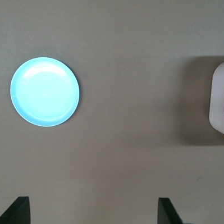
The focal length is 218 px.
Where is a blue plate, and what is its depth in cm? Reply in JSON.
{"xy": [44, 91], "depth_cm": 59.5}
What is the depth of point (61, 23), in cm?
56.4
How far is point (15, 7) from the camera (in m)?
0.552
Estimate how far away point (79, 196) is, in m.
0.673
